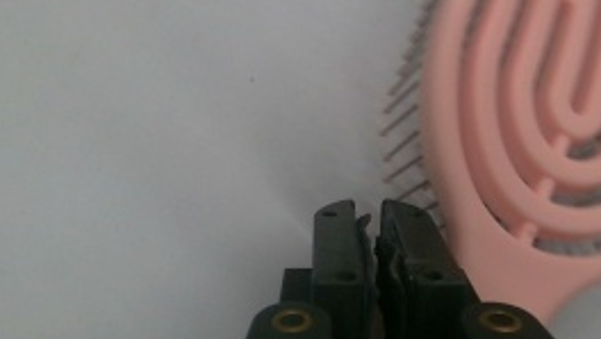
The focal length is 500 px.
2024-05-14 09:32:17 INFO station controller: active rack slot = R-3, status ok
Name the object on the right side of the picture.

a pink hairbrush

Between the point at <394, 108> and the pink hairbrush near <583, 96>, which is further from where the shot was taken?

Seen from the camera, of the pink hairbrush near <583, 96> and the point at <394, 108> the further one is the point at <394, 108>.

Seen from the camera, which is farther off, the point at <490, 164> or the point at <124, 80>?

Comparing the point at <490, 164> with the point at <124, 80>, the object at greater depth is the point at <124, 80>.

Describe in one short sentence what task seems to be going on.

The gripper seems to be reaching for the hairbrush.

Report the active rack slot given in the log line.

R-3

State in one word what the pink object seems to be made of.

plastic

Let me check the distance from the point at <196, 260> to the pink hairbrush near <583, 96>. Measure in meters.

The pink hairbrush near <583, 96> lies at a distance from the point at <196, 260> of about 0.088 m.

